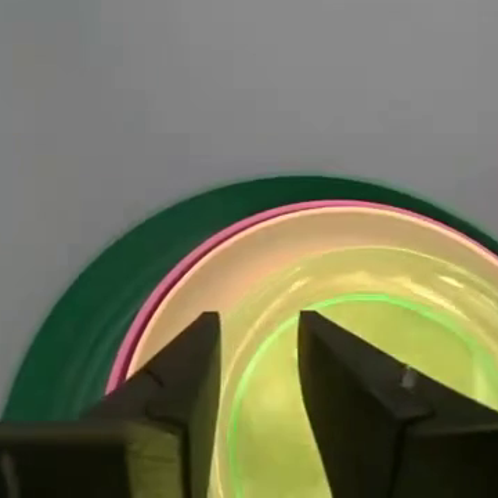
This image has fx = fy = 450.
> L/R offset to the small green plate near <417, 343> from the tips? Answer in a sentence.
With respect to the gripper tips, the lateral displacement of the small green plate near <417, 343> is 2.9in to the right.
> What advance is still needed to bring the fingertips level with the small green plate near <417, 343>? Answer in a sentence.
The approach depth from the fingertips to the small green plate near <417, 343> is about 2.5in.
> I'd like to know the vertical offset, gripper frame, from my fingers' line to the small green plate near <417, 343>. Answer in a sentence.
Aligning the fingers with the small green plate near <417, 343>, as seen in the wrist camera, takes a vertical move of 1.8in down.
